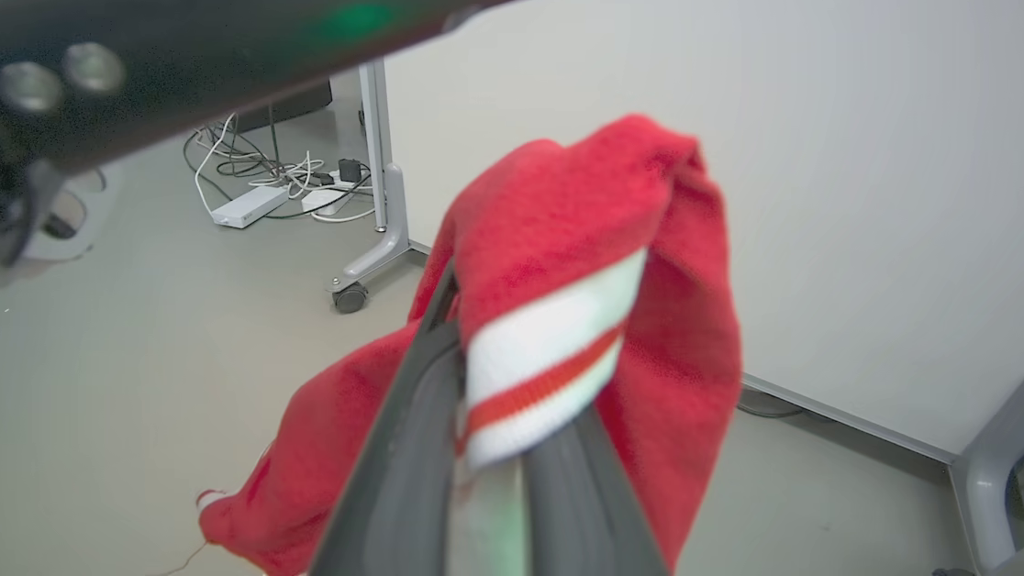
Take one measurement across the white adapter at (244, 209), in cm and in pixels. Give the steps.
True size: about 20.9 cm
Opposite edges: (218, 224), (285, 188)
Size in the image = sqrt((285 - 218)^2 + (224 - 188)^2) = 76 px
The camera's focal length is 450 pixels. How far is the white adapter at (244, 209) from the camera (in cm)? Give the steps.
Distance = focal length * true size / size in the image = 450 * 20.9 / 76 = 123.8 cm
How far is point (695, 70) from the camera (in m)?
0.525
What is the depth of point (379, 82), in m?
0.817
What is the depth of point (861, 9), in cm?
41.9
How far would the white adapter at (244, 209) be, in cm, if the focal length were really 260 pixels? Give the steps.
Distance = focal length * true size / size in the image = 260 * 20.9 / 76 = 71.5 cm
